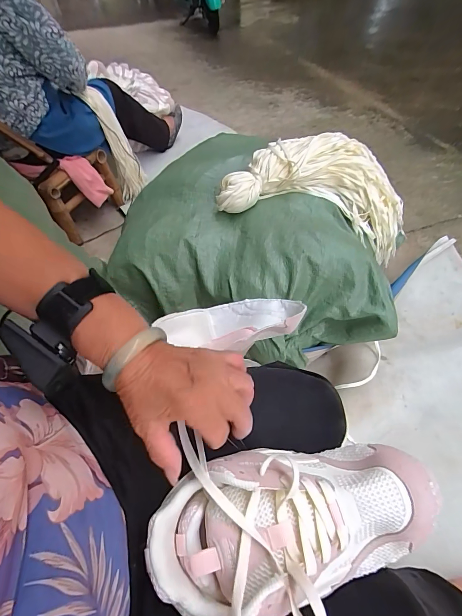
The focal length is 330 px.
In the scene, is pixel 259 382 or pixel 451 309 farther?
pixel 451 309

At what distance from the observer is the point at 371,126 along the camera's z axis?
1.843 metres

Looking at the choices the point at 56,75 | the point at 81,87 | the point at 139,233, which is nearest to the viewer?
the point at 139,233

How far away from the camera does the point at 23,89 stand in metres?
0.884

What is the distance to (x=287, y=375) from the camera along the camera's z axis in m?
0.381

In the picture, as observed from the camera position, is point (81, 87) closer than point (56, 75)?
No

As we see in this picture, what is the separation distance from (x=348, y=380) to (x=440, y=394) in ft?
0.753

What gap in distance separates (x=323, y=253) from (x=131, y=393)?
20.09 inches

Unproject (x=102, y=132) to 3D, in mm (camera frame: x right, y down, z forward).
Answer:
(-449, -615, 1138)

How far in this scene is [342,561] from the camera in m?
0.263

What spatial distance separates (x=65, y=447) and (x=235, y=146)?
2.886 ft

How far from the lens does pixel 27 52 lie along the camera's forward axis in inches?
33.38

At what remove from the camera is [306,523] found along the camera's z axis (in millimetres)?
258

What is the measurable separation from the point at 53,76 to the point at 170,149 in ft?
2.848

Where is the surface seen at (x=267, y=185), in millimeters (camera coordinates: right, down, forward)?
(86, -291, 770)

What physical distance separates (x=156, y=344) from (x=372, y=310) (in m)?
0.512

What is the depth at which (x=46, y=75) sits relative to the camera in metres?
0.899

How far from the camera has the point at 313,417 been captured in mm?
330

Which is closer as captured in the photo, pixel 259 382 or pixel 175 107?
pixel 259 382

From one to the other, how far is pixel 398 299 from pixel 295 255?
0.489 meters

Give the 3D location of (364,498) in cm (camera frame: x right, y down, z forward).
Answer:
(10.9, 15.6, 26.6)

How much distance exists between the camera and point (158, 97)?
5.266 ft

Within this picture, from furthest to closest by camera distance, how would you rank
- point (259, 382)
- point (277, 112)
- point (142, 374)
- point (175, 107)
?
point (277, 112) > point (175, 107) > point (259, 382) > point (142, 374)
